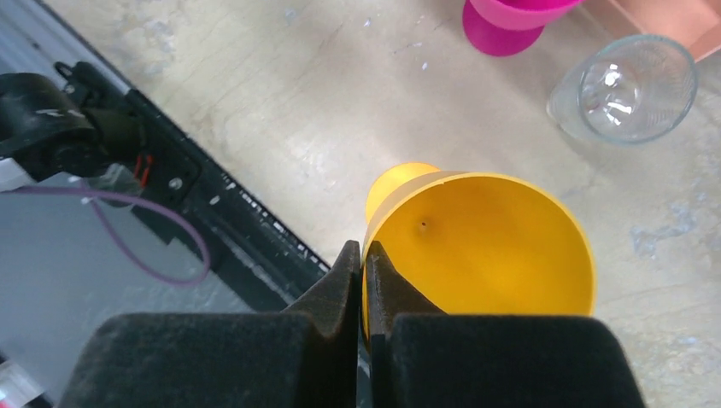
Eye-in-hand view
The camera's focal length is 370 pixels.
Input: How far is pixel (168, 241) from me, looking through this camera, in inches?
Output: The depth is 18.6 in.
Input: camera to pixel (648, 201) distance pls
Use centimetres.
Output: 33.9 cm, roughly.
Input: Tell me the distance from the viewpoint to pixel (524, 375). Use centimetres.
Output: I'd estimate 3.0 cm.
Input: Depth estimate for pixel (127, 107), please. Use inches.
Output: The depth is 17.4 in.
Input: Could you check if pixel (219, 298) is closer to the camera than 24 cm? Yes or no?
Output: No
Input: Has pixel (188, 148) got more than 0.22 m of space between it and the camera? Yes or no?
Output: Yes
